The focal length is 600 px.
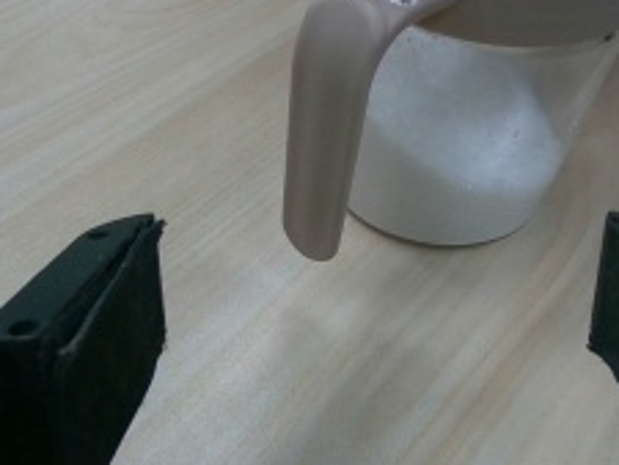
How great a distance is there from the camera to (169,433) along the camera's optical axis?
0.147 metres

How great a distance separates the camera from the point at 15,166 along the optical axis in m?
0.198

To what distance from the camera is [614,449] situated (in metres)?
0.147

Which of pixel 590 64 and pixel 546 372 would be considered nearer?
pixel 590 64

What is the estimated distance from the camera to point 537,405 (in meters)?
0.154

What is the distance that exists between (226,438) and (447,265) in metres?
0.080

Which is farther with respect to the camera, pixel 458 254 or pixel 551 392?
pixel 458 254

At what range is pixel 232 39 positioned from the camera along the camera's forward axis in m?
0.246

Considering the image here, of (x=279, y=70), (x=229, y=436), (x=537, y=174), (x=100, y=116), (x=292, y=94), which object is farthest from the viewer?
(x=279, y=70)

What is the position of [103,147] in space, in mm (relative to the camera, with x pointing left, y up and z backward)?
(70, 29, -205)

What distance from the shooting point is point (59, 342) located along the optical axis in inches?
2.67

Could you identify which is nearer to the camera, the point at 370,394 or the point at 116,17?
the point at 370,394

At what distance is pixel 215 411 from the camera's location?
0.494ft

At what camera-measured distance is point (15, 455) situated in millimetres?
68

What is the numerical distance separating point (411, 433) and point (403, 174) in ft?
0.223

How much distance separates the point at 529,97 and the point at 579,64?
1.3cm

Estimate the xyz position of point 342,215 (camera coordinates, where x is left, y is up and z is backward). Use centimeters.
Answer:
(-0.8, 0.4, -14.1)

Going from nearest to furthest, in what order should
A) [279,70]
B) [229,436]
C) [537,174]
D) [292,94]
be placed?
[292,94], [229,436], [537,174], [279,70]

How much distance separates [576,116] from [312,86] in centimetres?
8.4

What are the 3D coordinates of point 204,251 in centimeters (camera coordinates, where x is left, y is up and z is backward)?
(3.1, -0.6, -18.0)

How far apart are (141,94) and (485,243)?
0.135 m

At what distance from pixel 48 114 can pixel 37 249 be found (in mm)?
60

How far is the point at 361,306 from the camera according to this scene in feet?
0.560
